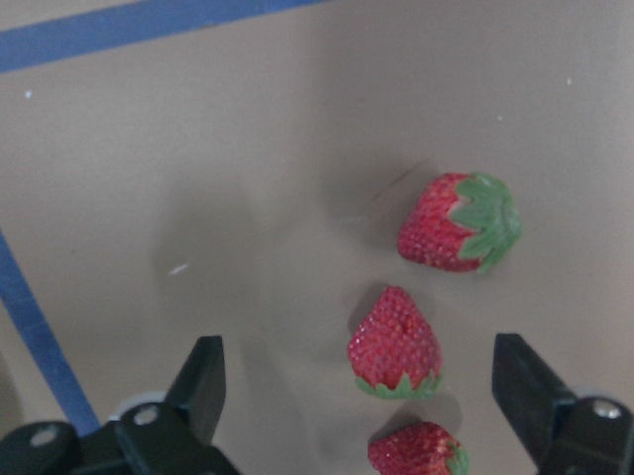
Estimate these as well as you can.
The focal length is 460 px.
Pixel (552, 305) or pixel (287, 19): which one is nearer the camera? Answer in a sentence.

I'd say pixel (287, 19).

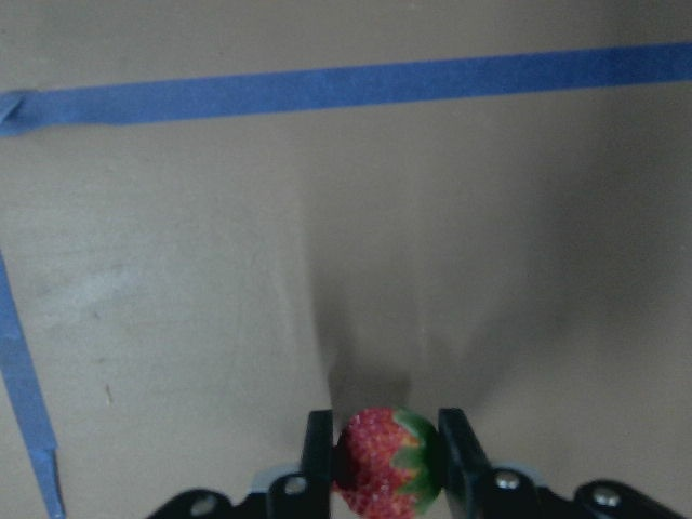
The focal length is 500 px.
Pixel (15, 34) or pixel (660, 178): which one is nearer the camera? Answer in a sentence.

I'd say pixel (15, 34).

